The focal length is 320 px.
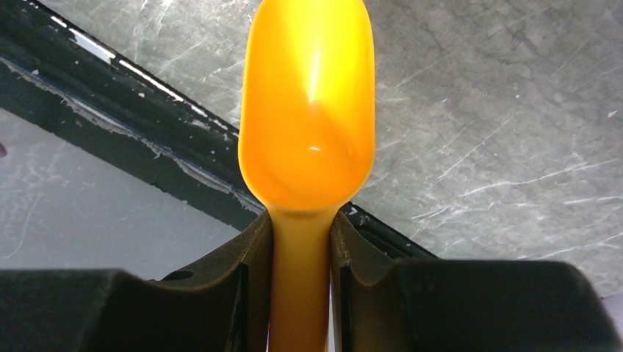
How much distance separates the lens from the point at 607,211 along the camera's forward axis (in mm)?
319

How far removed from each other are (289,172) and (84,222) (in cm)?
38.5

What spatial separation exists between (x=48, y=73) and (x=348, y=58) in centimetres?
27.8

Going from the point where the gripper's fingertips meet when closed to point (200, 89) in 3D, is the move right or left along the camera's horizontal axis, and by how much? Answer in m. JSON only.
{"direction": "left", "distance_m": 0.094}

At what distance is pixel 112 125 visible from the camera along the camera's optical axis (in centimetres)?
29.5

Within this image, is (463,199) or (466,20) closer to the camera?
(466,20)

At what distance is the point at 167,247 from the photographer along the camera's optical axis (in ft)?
1.34

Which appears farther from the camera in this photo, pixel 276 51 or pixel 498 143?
pixel 498 143

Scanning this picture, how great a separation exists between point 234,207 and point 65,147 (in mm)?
178

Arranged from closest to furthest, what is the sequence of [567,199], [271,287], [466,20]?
[271,287] < [466,20] < [567,199]

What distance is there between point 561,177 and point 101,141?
0.44m

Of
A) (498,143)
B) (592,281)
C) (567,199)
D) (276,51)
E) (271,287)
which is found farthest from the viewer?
(592,281)

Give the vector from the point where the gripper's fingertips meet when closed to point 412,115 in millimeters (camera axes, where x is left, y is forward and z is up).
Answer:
(-87, 122, 69)

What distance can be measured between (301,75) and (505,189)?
26.4 centimetres

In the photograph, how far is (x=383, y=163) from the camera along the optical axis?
0.30 metres

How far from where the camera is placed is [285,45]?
0.14m

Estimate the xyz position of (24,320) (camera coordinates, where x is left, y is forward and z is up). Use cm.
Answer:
(2.8, 3.1, -1.4)

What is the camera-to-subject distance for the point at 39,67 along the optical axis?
267 mm

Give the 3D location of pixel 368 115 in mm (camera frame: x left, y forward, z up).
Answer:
(-22, 140, 26)

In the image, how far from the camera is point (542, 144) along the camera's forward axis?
0.28 meters

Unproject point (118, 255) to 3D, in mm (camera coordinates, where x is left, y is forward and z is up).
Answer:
(269, 428, -110)

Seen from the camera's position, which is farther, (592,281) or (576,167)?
(592,281)

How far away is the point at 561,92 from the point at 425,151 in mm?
112

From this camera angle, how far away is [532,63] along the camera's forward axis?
237 mm

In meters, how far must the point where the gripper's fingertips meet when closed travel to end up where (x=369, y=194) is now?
0.19

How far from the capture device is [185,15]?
235 mm

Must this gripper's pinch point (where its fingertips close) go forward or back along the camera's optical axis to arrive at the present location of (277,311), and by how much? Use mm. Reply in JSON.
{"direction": "back", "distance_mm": 33}
